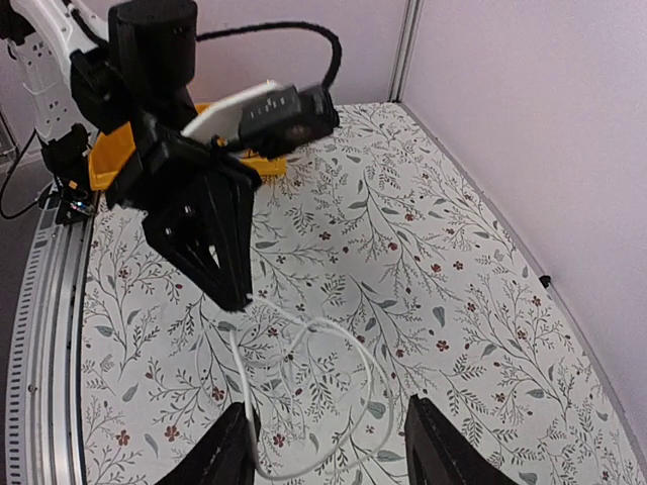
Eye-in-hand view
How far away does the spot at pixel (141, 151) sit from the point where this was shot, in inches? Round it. Looks like 7in.
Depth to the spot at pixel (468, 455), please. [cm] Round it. The camera is 6cm from the spot at pixel (468, 455).
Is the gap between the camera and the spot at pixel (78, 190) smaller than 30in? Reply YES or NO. YES.
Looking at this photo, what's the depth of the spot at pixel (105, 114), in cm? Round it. 23cm.
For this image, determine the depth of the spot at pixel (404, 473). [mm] Around 314mm.
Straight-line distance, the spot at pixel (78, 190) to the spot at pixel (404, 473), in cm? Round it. The distance is about 66cm.
